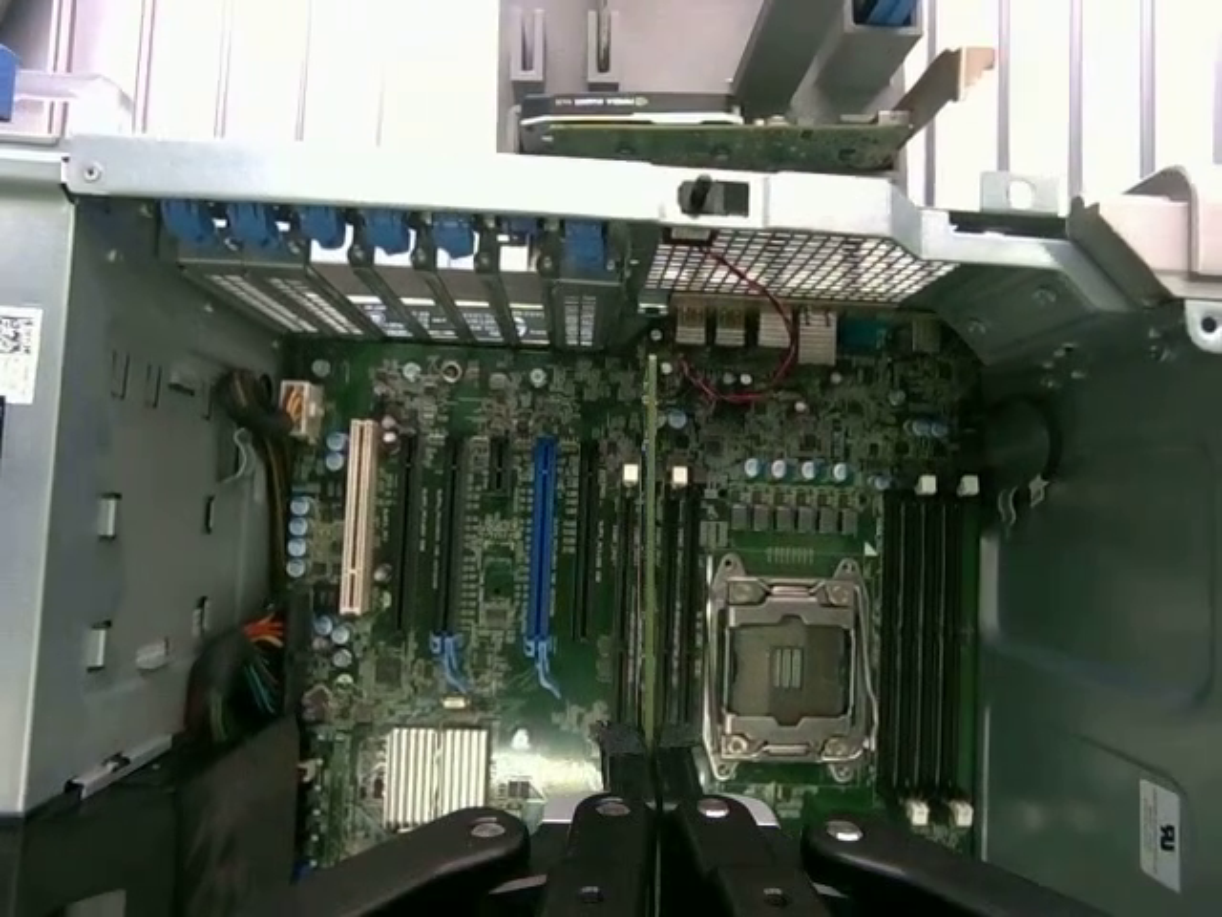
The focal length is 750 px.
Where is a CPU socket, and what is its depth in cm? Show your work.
Location: (787, 673)
Endpoints: (790, 579), (790, 761)
Span in the image = 761 - 579 = 182 px
Actual span ≈ 8.2 cm
Depth = focal length × actual span / span in the image = 750 × 8.2 / 182 = 33.8 cm
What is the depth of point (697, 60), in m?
0.376
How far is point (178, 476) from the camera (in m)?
0.261
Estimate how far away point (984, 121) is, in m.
0.390
